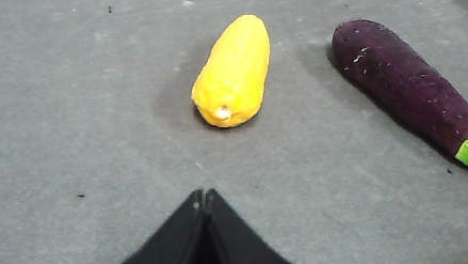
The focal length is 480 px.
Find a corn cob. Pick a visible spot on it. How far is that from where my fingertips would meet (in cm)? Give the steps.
Where the fingertips would meet: pixel (203, 205), depth ≈ 13.3 cm
Corn cob: pixel (234, 72), depth ≈ 30.7 cm
Ahead = object depth - fingertip depth = 30.7 - 13.3 = 17.4 cm
Right of the fingertips ≈ 1.9 cm
Down from the fingertips ≈ -4.9 cm
Total distance = √(ahead² + right² + down²) = √(17.4² + 1.9² + (-4.9)²) = 18.2 cm
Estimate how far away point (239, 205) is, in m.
0.264
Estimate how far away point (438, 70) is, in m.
0.383
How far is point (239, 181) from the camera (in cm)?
27.9
